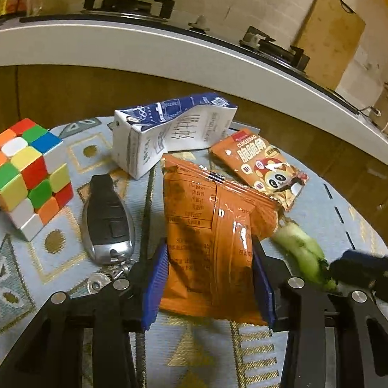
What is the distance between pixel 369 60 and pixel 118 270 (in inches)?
52.27

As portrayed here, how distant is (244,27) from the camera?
626mm

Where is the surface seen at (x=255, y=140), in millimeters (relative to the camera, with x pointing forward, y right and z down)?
(251, 75, -64)

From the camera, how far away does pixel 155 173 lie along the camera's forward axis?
0.199 m

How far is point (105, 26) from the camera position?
17.0 cm

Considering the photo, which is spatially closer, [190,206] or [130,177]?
[190,206]

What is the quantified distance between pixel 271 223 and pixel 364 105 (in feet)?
4.304

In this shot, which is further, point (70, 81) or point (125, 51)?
point (70, 81)

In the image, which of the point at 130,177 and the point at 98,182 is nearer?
the point at 98,182

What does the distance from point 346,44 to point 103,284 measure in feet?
3.815

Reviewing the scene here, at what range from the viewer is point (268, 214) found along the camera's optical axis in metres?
0.126

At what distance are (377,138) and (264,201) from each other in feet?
1.401

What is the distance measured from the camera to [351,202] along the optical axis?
1.758 ft

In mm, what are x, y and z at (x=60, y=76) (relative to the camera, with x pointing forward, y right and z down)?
(207, -171, -145)

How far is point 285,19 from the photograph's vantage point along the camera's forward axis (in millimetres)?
594

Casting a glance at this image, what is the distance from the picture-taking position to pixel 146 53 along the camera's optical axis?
0.201 metres

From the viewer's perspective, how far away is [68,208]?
5.84 inches
